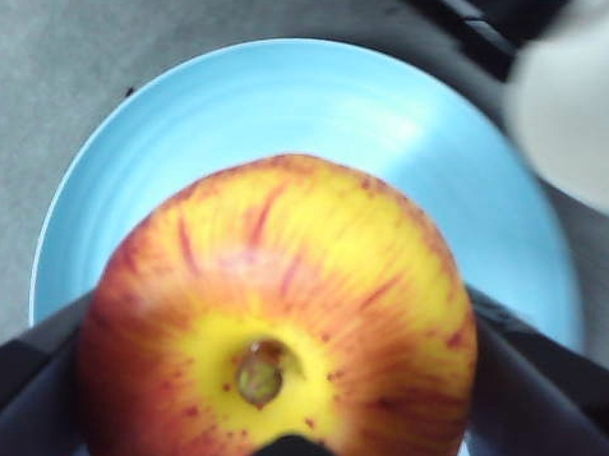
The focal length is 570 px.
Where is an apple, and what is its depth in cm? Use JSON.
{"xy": [286, 299], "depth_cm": 8.2}
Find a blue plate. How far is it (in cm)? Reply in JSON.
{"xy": [345, 104], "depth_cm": 23.3}
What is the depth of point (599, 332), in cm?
21.5
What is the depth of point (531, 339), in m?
0.100
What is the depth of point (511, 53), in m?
0.212
